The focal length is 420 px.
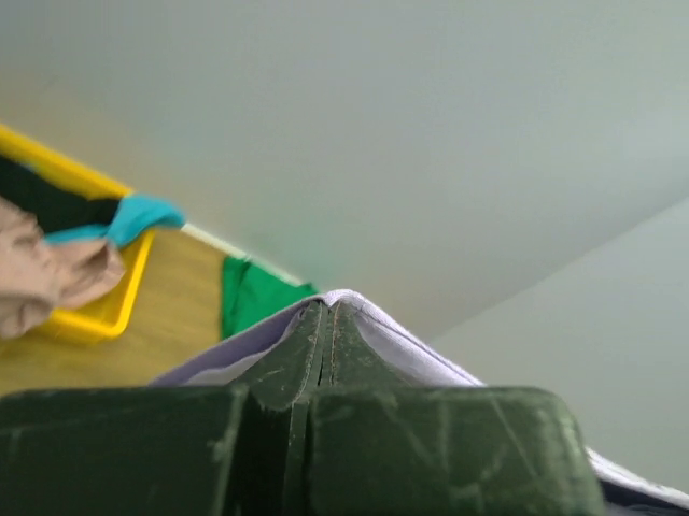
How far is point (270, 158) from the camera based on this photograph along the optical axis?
682mm

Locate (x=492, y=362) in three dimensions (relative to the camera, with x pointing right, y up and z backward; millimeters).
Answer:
(341, -232, -988)

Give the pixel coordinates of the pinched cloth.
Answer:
(361, 314)

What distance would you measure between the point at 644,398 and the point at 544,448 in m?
0.903

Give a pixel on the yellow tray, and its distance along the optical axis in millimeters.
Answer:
(102, 317), 554 millimeters

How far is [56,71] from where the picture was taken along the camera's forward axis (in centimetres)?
55.6

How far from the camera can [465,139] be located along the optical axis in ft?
2.234

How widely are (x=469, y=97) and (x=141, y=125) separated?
492 millimetres

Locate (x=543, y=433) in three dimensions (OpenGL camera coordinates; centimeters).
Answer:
(1.5, -1.3, -3.2)

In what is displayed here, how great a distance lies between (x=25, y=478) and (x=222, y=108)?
2.133ft

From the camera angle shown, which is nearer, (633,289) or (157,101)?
(157,101)

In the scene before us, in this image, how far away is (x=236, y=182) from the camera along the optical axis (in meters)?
0.712

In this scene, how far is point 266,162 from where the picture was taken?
688 mm

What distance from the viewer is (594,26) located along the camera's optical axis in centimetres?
56.1

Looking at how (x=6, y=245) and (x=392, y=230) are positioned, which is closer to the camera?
(x=6, y=245)

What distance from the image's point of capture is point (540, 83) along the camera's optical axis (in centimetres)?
61.8

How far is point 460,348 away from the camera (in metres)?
1.073

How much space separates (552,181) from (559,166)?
0.107 feet

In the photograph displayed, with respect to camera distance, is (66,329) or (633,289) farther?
(633,289)
